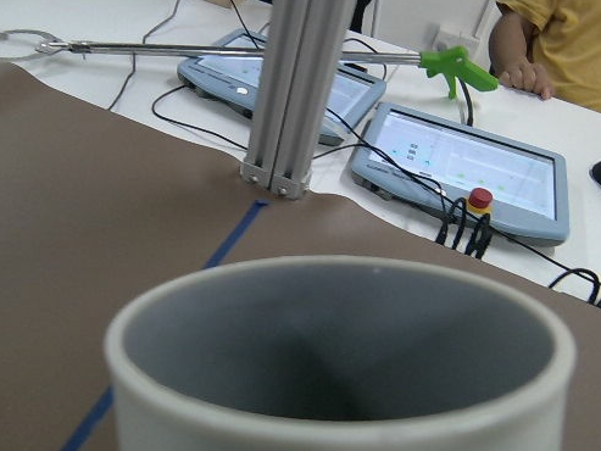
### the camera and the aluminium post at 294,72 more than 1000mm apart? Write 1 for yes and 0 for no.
0

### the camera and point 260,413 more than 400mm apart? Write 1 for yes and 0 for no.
0

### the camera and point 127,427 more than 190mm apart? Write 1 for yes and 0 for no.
0

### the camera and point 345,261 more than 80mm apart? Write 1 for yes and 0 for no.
1

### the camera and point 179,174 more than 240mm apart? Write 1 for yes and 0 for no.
1

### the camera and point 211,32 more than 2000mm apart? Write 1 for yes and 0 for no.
0

